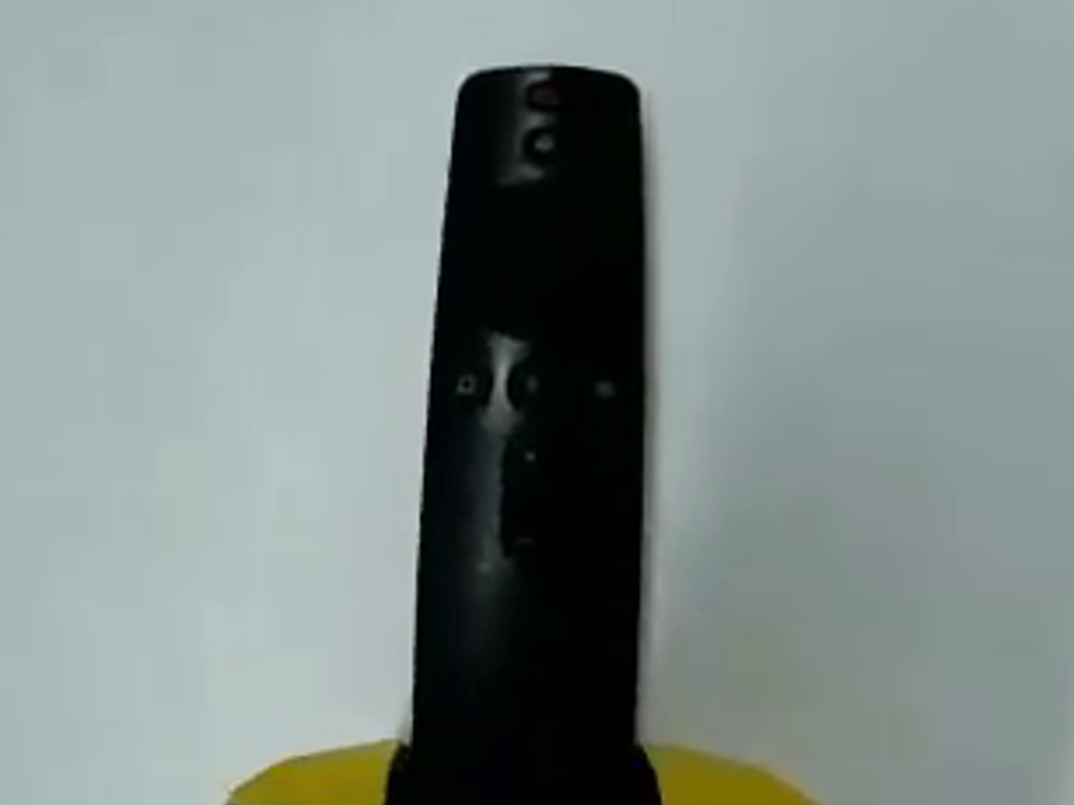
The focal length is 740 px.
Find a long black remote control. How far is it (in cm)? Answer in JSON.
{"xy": [512, 782], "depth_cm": 10.1}
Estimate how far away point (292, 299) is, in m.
0.144
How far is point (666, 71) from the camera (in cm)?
15.5
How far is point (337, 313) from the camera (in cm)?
14.3
